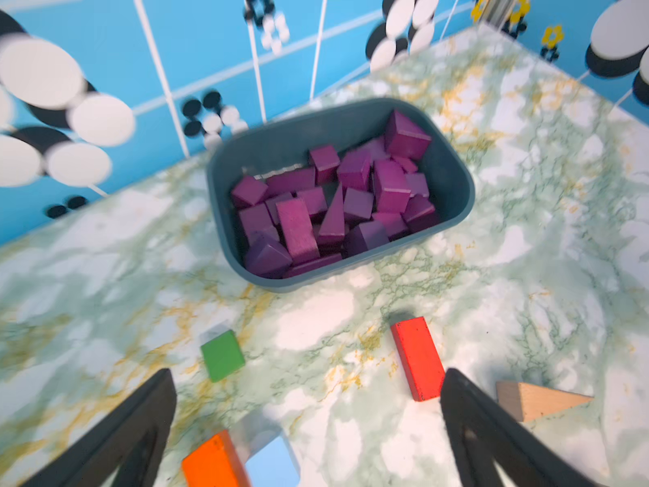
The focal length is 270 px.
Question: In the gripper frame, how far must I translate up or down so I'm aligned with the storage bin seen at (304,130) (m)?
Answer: up 0.041

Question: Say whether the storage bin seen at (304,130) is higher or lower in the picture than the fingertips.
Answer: higher

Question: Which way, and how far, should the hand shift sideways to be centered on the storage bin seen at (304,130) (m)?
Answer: right 0.003

